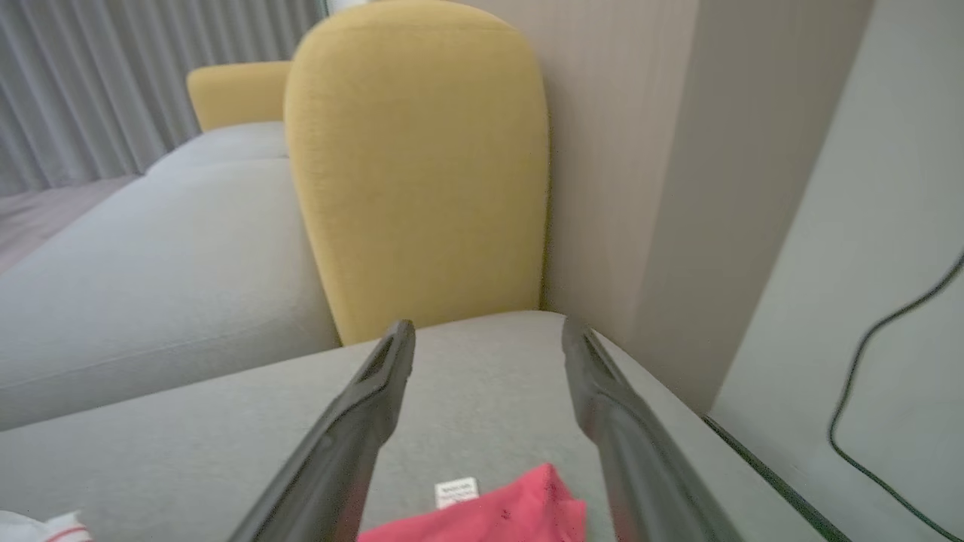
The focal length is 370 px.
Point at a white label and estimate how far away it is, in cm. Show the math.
Pixel: (456, 492)
Edge pixels: (435, 496), (477, 487)
Apparent size = √((477 - 435)² + (496 - 487)²) = 43 px
Actual size ≈ 2.7 cm
Distance = focal length · actual size / apparent size = 370 · 2.7 / 43 = 23.2 cm
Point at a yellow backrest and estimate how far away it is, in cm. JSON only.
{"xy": [415, 172], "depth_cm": 40.0}
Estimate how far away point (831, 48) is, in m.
0.347
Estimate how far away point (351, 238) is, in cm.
42.0
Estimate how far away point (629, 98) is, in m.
0.360
